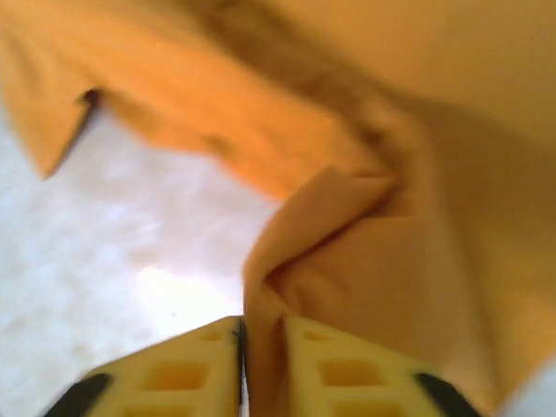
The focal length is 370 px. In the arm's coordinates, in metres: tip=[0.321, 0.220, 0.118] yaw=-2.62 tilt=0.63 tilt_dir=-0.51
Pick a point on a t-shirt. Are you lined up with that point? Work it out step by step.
T-shirt: pixel (337, 247)
Going straight down, the gripper lands at: (264, 334)
Offset right in the picture ~ 0.008 m
Offset up in the picture ~ 0.018 m
Picture right, in the arm's axes = (cos(yaw), sin(yaw)) = (cos(-2.62), sin(-2.62)) = (-0.867, -0.498)
Picture up, in the arm's axes = (-sin(yaw), cos(yaw)) = (0.498, -0.867)
Move = offset right * picture right + offset up * picture up = 0.008 * (-0.867, -0.498) + 0.018 * (0.498, -0.867) = (0.002, -0.020) m
Target = tip + move = (0.321, 0.220) + (0.002, -0.020) = (0.323, 0.200) m
Length of the move = sqrt(0.002**2 + (-0.020)**2) = 0.02010 m
Lined up (within 0.02 m)? 0.02010 >= 0.02, so no
